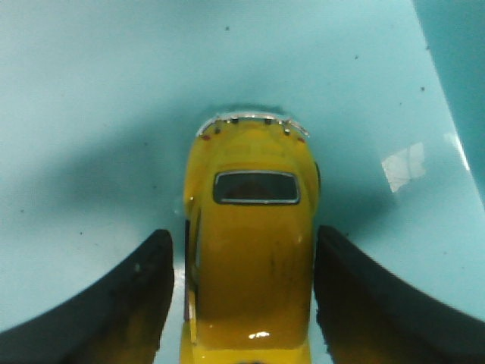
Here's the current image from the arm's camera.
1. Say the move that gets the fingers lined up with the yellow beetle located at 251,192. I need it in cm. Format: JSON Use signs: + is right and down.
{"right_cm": 0.3, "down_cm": -2.7}
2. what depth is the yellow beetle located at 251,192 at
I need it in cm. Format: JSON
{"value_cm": 10.8}
